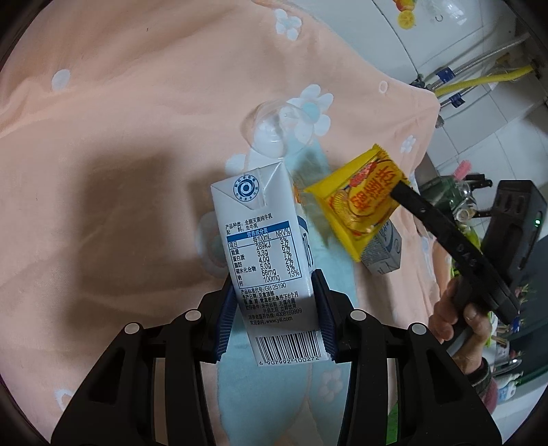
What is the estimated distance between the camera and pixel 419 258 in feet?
1.346

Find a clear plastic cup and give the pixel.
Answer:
(274, 128)

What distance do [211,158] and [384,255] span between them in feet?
0.709

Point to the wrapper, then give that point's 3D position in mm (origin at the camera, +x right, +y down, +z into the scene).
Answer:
(359,202), at (79, -18, 187)

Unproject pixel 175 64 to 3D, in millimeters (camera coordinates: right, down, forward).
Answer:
(-87, -136, 130)

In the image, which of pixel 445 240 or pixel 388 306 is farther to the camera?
pixel 388 306

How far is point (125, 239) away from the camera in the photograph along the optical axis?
11.1cm

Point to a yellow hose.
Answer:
[479,82]

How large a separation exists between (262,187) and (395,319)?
0.994 ft

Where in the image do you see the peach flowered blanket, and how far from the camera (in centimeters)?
[137,103], 13.3 centimeters

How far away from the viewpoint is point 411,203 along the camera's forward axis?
0.506 ft

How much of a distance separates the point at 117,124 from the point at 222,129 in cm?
10.4

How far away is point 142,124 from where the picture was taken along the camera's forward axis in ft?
0.452

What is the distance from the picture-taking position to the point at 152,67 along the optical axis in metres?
0.121

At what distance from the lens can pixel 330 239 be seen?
0.233m

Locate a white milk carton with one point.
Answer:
(265, 264)

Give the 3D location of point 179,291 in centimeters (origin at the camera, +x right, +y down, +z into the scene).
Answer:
(-6.2, 4.5, 12.2)

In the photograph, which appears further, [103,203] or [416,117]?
[416,117]

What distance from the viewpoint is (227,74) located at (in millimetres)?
163

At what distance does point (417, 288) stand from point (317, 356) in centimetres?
36.9

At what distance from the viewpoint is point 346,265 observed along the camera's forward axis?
0.765 ft

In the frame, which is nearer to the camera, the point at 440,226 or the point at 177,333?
the point at 177,333
